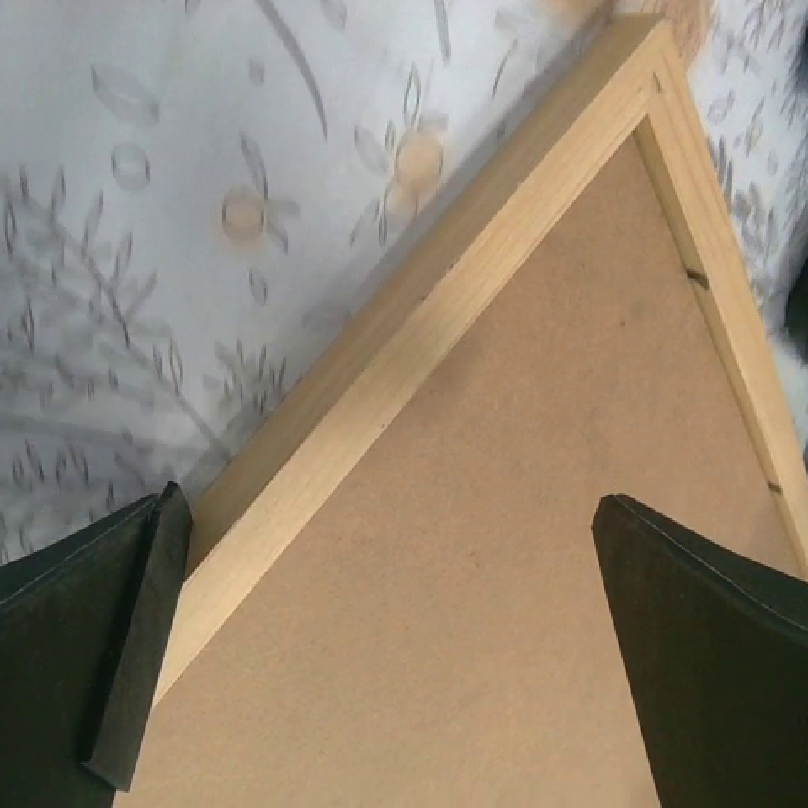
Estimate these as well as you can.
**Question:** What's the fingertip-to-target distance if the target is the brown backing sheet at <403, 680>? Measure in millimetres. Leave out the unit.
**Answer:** 81

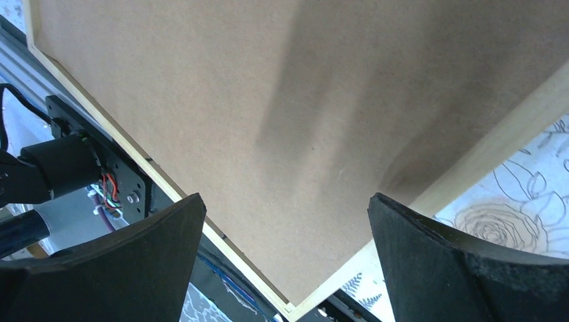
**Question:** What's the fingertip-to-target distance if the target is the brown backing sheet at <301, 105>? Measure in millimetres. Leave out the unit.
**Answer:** 58

